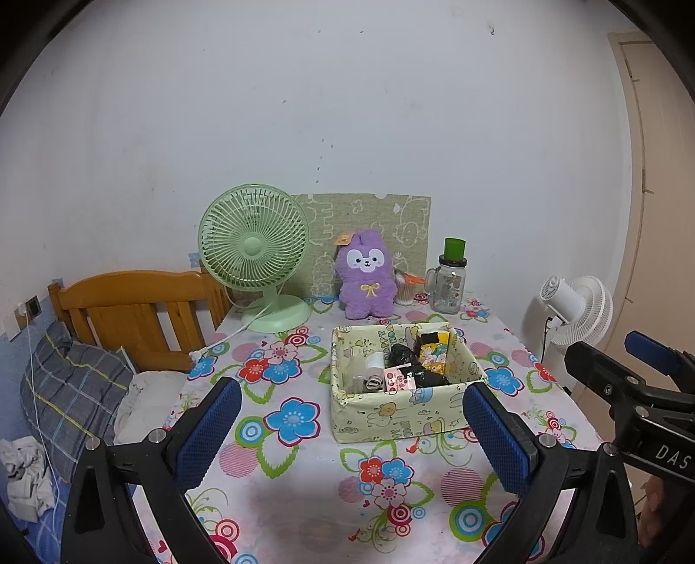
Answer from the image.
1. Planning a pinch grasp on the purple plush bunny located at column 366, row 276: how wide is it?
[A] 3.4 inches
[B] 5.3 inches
B
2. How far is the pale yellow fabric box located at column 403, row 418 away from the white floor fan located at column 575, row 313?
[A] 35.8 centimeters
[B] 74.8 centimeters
B
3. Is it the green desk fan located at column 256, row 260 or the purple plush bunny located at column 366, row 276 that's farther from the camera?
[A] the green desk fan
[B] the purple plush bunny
B
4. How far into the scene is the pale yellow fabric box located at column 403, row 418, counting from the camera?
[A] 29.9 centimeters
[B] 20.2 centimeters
A
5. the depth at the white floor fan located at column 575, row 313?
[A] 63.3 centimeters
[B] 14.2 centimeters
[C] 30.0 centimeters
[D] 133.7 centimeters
A
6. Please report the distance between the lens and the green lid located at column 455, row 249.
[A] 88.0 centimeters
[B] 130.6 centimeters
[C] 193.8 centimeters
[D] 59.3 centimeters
D
